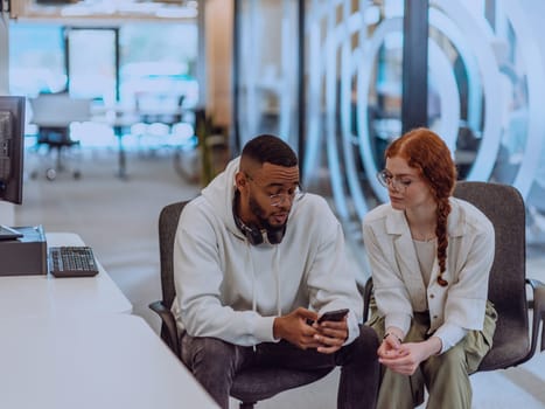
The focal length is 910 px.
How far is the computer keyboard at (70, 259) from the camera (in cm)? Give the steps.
Edge pixels: (48, 263), (96, 262)
Physical size ~ 15.1 cm
Apparent size = sqrt((96 - 48)**2 + (263 - 262)**2) = 48 px
Depth = focal length * physical size / apparent size = 910 * 15.1 / 48 = 286.3 cm
